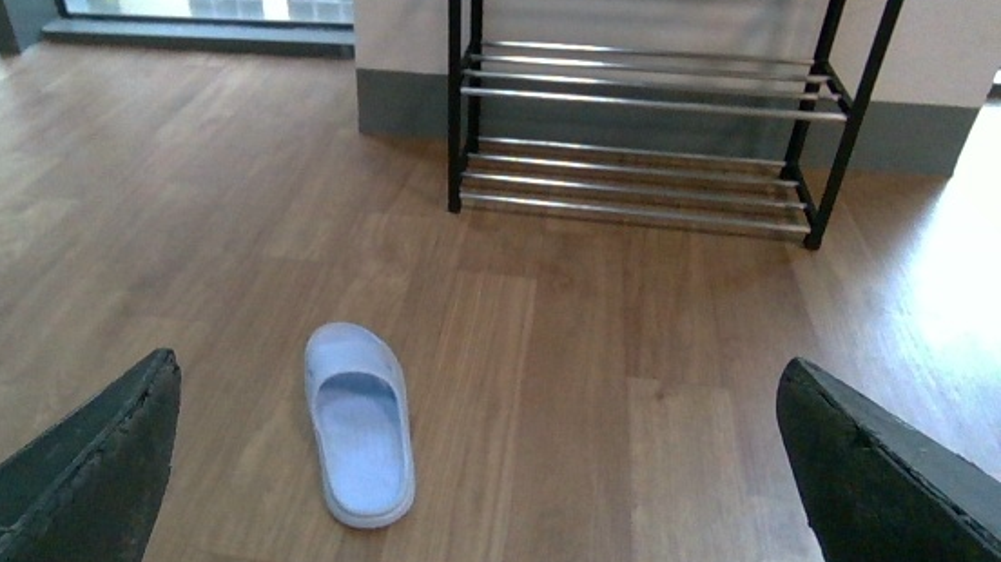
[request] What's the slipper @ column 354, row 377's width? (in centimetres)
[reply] About 9.4 cm, judging by the image.
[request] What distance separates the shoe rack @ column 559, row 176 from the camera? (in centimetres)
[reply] About 118.4 cm from the camera.
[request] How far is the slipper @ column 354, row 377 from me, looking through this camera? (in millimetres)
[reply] Roughly 784 mm.
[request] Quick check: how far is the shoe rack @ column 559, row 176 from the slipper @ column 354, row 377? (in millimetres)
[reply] About 554 mm apart.
